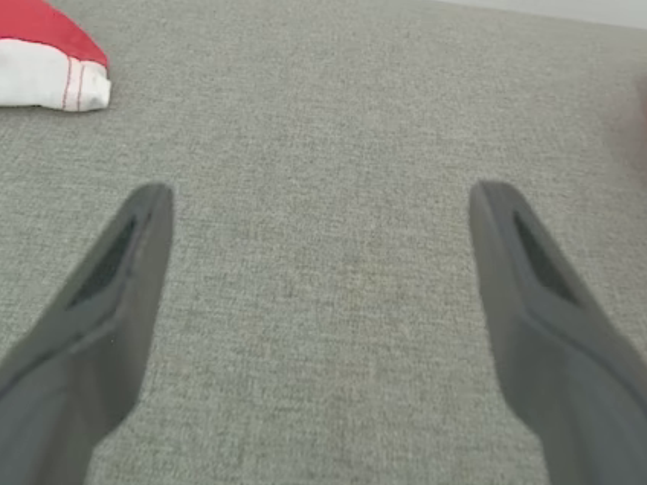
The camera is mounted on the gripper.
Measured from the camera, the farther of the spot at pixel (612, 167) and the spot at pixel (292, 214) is the spot at pixel (612, 167).
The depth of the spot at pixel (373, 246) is 9.7 inches.
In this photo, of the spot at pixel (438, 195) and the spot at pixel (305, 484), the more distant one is the spot at pixel (438, 195).
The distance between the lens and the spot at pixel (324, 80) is 12.8 inches.
